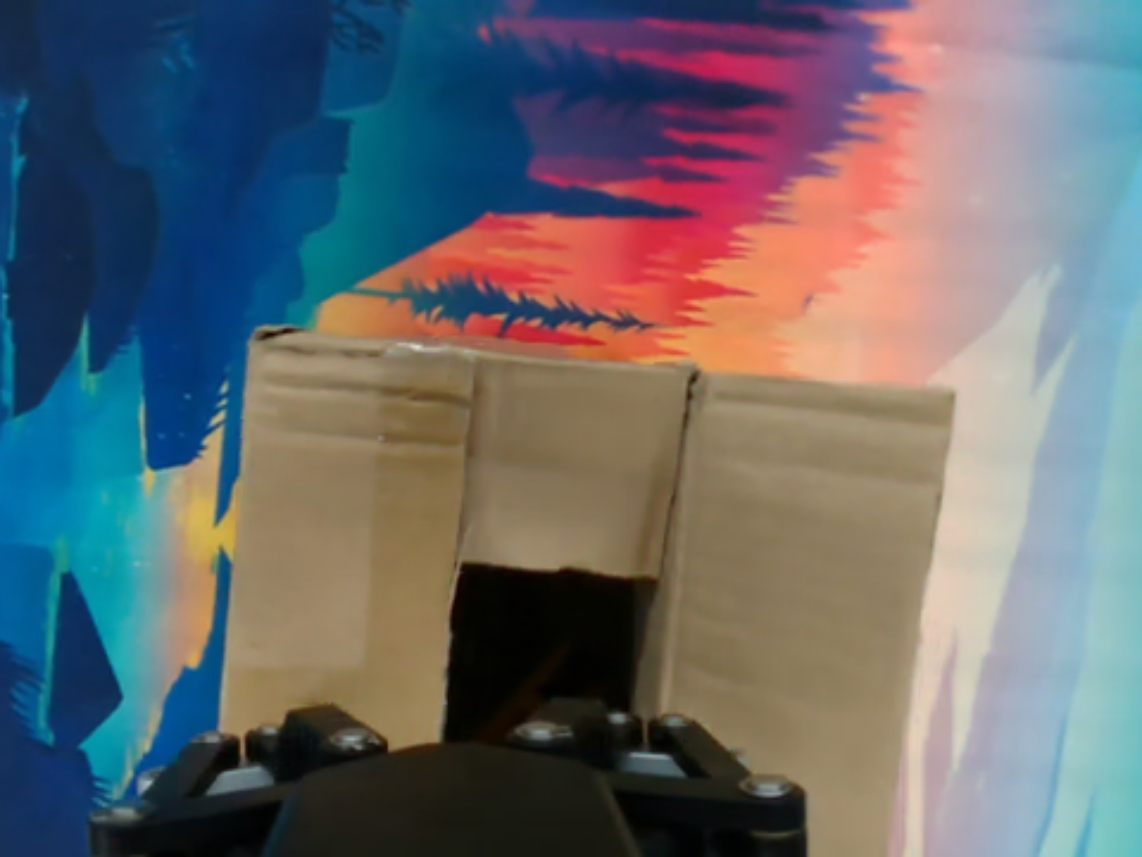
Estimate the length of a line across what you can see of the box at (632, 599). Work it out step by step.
True size ~ 14.7 cm
Edges: (236, 560), (916, 627)
Apparent size = sqrt((916 - 236)**2 + (627 - 560)**2) = 683 px
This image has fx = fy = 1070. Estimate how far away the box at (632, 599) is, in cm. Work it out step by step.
Depth = focal length * true size / apparent size = 1070 * 14.7 / 683 = 23.0 cm
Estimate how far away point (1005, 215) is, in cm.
38.8
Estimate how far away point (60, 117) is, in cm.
39.2
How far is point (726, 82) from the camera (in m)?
0.385
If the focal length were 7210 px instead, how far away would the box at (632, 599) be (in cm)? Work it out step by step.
Depth = focal length * true size / apparent size = 7210 * 14.7 / 683 = 155.2 cm
